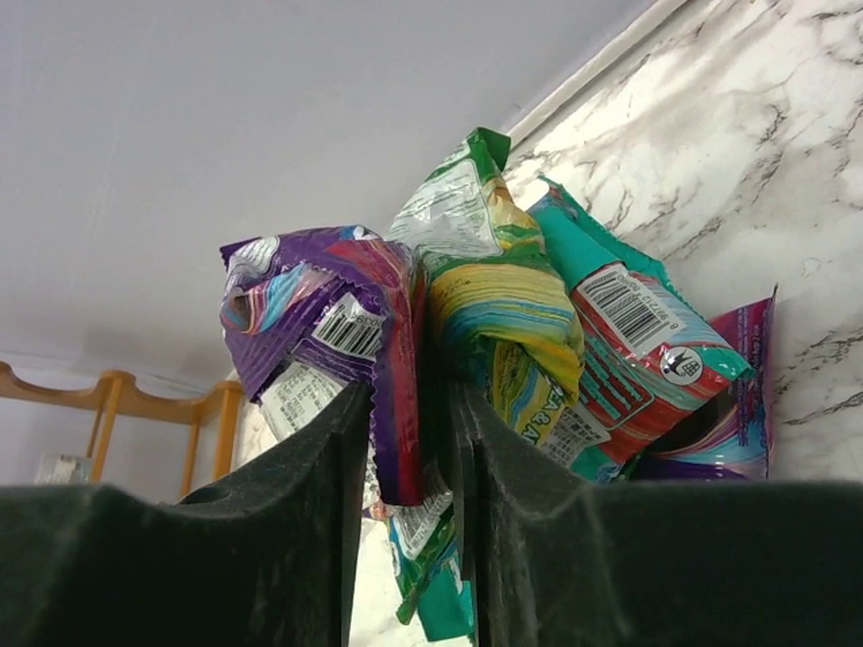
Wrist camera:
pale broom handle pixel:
not found
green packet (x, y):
(502, 297)
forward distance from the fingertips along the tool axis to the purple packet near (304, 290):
1.5 centimeters
